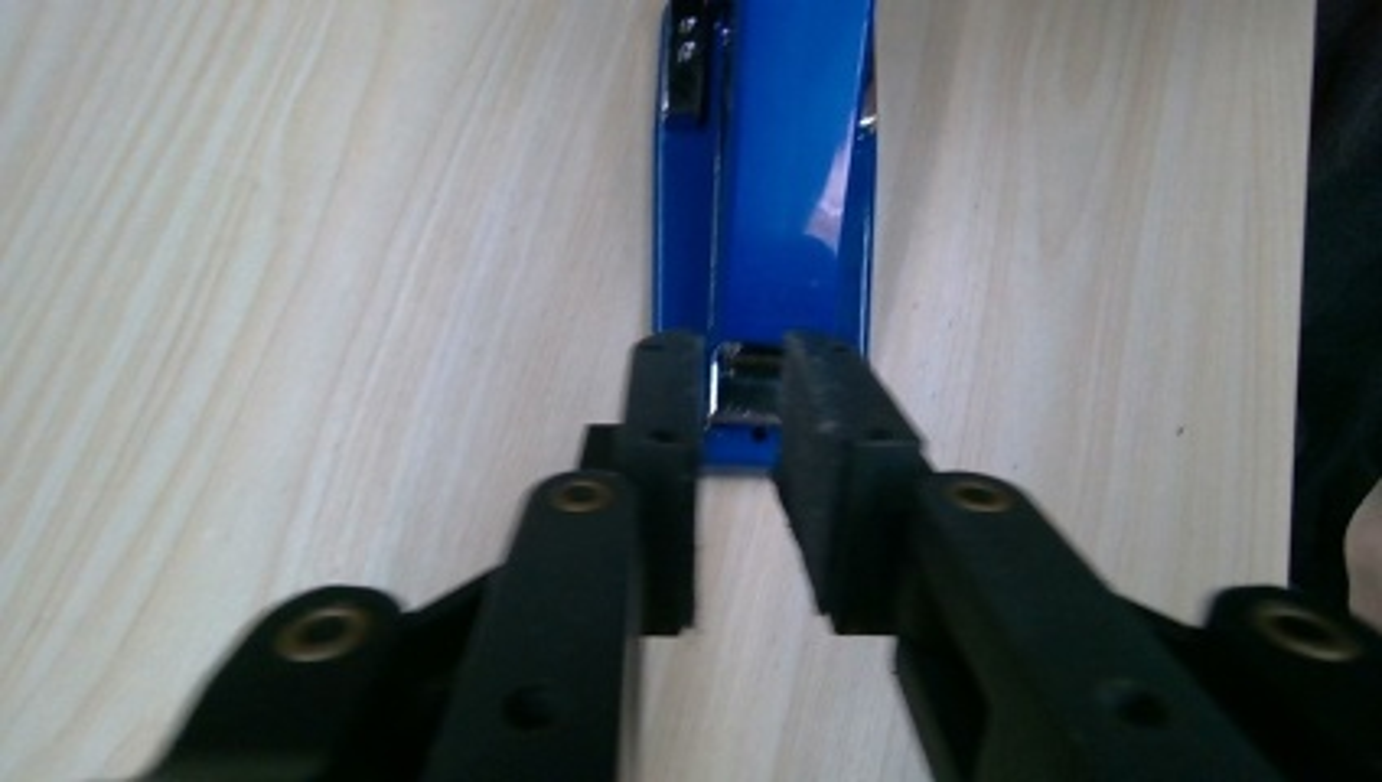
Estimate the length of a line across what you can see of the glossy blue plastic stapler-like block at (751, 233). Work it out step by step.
Real size ≈ 5.2 cm
Opposite edges: (658, 232), (869, 235)
Apparent size = √((869 − 658)² + (235 − 232)²) = 211 px
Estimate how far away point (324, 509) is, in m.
0.16
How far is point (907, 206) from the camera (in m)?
0.18
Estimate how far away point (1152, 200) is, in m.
0.19
